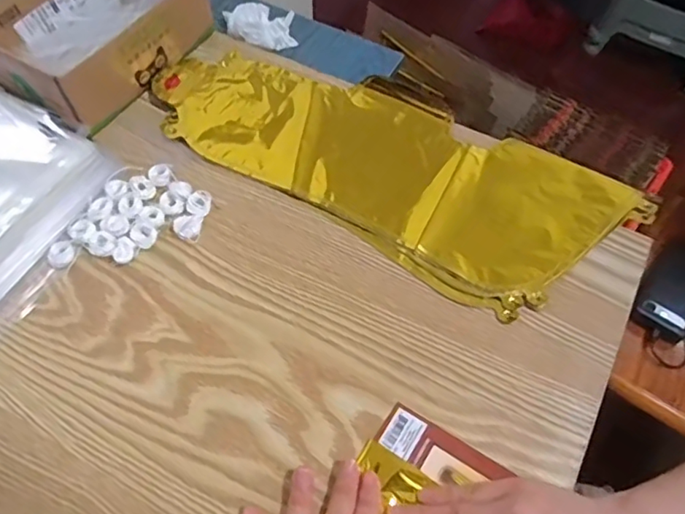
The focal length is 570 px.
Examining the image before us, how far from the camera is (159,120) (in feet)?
1.727

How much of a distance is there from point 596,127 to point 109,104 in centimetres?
69.7

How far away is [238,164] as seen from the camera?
0.501 metres

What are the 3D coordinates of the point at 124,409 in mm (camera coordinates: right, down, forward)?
(-151, 106, 393)

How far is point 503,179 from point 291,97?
21.0 centimetres

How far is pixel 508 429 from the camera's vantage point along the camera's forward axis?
39.0 cm

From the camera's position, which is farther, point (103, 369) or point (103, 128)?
point (103, 128)

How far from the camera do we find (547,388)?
1.335ft

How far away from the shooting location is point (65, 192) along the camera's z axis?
18.76 inches

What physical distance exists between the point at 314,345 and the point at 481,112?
43.4 cm

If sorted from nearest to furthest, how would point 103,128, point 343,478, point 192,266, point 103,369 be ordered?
point 343,478, point 103,369, point 192,266, point 103,128

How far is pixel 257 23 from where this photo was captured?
23.19 inches

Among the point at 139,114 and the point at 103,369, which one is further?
the point at 139,114

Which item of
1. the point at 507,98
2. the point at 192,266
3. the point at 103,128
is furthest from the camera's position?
the point at 507,98

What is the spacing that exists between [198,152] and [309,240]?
13.7 cm

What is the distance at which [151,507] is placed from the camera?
362 millimetres

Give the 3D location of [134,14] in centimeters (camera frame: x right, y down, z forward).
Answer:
(-20.3, -23.6, 55.4)

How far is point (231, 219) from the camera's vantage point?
0.477 meters

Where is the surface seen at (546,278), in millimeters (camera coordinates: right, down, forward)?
(162, 17, 453)

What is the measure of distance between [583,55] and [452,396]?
6.033 ft

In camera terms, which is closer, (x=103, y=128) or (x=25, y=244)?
(x=25, y=244)

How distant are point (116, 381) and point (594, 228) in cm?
39.4

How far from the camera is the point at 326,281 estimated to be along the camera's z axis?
17.66 inches
